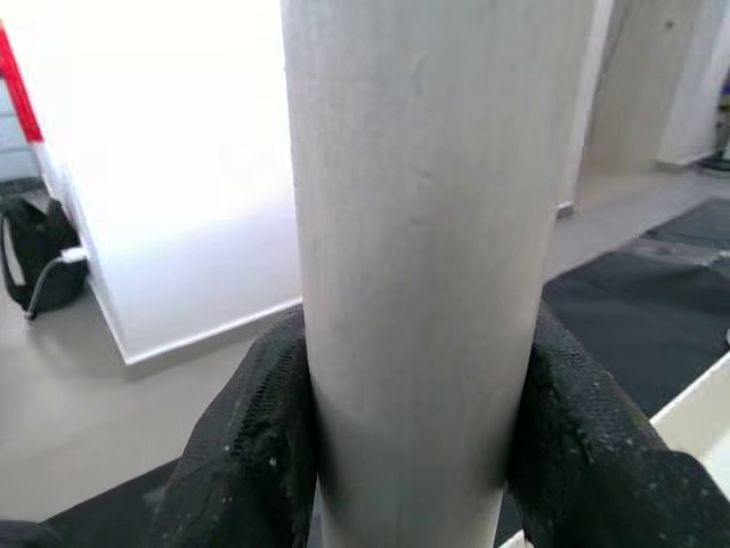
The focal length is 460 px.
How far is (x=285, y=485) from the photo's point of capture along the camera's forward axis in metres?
0.062

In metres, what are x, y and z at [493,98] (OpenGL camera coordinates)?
(0.014, 0.019, -0.050)

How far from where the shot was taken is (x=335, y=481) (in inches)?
2.94

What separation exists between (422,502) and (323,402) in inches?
0.84

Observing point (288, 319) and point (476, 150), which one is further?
point (288, 319)

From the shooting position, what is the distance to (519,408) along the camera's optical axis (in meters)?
0.071

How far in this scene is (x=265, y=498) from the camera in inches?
2.38

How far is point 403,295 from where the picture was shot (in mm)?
55

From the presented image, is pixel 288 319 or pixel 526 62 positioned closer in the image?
pixel 526 62

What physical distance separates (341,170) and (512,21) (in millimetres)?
25

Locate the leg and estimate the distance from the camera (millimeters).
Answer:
(422, 252), 54 millimeters

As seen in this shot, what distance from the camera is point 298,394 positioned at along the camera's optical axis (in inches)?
2.71

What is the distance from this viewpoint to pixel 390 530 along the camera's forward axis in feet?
0.240

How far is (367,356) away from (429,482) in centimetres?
2.3

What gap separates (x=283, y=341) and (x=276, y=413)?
0.014 m

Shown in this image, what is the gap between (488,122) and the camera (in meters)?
0.051

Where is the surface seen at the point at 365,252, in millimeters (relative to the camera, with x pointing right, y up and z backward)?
(0, 2, -56)
